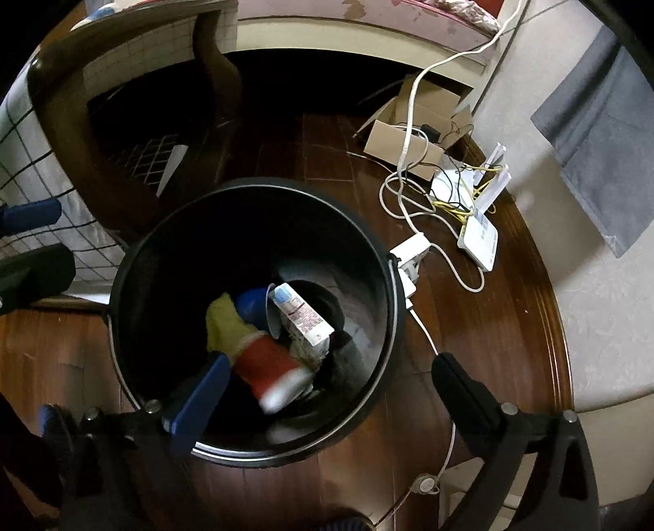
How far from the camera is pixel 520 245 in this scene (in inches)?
20.54

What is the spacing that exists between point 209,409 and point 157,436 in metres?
0.03

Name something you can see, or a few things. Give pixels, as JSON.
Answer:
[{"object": "cup", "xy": [272, 374]}]

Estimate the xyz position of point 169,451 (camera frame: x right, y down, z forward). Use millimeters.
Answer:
(-48, 51, 51)

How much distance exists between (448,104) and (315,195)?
722 millimetres

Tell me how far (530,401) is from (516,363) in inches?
4.19

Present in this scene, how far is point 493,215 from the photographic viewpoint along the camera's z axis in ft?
1.91

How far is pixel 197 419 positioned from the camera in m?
0.07

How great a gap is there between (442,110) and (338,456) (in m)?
0.94

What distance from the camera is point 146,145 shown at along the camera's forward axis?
0.45 meters

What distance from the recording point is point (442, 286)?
478 millimetres

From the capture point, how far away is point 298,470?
31.1 cm

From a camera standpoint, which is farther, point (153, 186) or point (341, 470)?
point (153, 186)

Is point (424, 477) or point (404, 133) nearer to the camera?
point (424, 477)

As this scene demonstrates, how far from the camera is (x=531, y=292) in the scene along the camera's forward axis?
0.48 meters

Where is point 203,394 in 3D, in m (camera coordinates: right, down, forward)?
(-0.048, 0.043, 0.080)

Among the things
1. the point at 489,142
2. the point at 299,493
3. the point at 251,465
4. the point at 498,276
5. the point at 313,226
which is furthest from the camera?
the point at 489,142

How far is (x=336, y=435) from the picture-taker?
0.13 m
